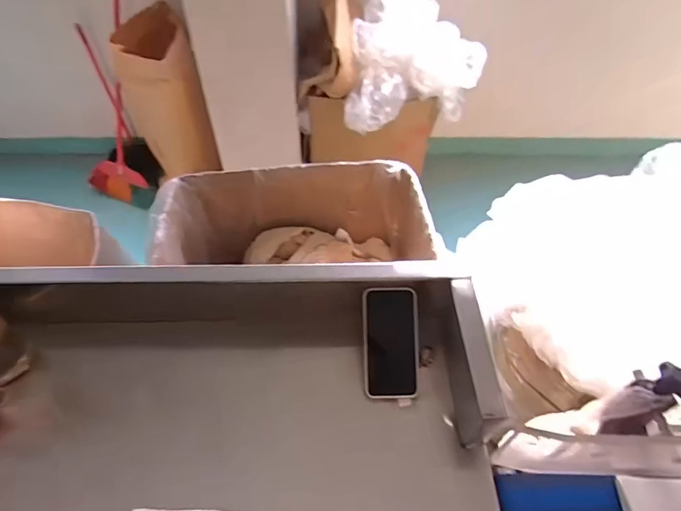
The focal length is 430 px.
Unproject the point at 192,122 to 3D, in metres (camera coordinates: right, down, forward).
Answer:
(-0.612, -0.543, 1.808)

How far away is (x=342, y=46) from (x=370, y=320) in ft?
4.16

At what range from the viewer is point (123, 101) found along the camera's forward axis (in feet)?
6.65

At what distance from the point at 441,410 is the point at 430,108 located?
1.38 metres

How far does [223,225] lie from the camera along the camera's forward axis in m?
1.10

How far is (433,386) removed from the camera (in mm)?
615

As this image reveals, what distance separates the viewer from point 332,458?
552 millimetres

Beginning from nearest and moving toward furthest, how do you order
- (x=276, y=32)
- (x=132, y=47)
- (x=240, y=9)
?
1. (x=240, y=9)
2. (x=276, y=32)
3. (x=132, y=47)

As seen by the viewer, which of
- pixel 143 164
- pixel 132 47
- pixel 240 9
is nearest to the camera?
pixel 240 9

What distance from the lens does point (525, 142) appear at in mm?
2216

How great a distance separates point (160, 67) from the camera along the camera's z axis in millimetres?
1676

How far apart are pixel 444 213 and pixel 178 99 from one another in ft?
4.80

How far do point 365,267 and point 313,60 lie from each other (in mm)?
1611

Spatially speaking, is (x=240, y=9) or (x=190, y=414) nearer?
(x=190, y=414)

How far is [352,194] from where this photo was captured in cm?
113.4

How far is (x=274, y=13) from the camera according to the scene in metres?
1.37

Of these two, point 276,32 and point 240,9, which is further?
point 276,32

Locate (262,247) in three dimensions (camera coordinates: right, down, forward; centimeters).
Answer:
(-20.8, -1.9, 115.2)

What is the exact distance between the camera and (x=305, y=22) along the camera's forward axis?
73.63 inches

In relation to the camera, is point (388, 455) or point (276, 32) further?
point (276, 32)

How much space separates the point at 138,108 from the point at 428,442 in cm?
184.1

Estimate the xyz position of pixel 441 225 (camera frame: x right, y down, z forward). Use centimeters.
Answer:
(56.1, -16.0, 242.6)

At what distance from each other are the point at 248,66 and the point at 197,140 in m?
0.56
